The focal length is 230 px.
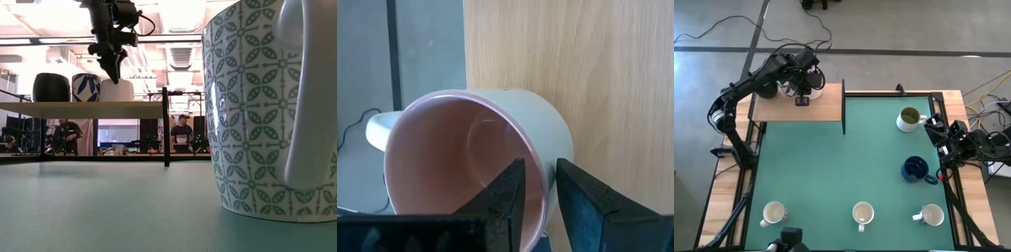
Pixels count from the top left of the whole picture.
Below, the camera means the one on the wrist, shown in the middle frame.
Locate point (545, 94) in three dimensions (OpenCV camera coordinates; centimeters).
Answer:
(3.2, -2.5, 17.9)

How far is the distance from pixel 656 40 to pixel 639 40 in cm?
1.0

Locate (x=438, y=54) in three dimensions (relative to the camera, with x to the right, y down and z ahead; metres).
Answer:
(-0.379, -0.409, 1.321)

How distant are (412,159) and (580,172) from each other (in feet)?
0.342

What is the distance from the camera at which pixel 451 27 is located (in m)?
1.268

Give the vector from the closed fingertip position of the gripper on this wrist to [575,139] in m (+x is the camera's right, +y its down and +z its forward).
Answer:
(0.038, -0.009, 0.066)

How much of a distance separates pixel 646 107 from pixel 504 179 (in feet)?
0.416

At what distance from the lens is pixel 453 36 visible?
1.273 meters

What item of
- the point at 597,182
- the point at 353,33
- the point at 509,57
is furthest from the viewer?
the point at 353,33

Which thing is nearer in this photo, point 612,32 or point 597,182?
point 597,182

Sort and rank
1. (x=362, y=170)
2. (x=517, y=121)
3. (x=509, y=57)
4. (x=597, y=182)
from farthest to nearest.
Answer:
1. (x=362, y=170)
2. (x=509, y=57)
3. (x=517, y=121)
4. (x=597, y=182)

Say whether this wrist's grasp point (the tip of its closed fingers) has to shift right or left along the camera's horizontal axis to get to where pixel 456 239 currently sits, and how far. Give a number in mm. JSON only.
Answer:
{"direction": "left", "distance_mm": 25}

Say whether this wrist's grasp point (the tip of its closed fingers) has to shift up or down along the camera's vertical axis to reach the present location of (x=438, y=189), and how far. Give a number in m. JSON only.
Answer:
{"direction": "down", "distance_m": 0.023}

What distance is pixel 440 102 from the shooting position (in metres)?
0.127

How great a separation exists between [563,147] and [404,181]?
0.321ft

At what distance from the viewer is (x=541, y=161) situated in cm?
10.0

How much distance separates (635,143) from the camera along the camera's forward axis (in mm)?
159

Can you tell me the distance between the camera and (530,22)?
0.175 meters

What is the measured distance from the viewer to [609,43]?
0.156m

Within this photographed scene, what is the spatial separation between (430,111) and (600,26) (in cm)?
12.9

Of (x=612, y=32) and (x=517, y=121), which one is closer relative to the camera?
(x=517, y=121)

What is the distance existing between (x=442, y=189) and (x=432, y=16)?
1.372 m

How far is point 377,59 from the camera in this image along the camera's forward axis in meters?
1.491

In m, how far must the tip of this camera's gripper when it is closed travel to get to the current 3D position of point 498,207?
0.051

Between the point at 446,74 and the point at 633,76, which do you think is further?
the point at 446,74

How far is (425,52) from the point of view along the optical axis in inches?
53.22

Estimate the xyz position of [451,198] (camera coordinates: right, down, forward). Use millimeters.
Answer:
(-37, 51, 160)
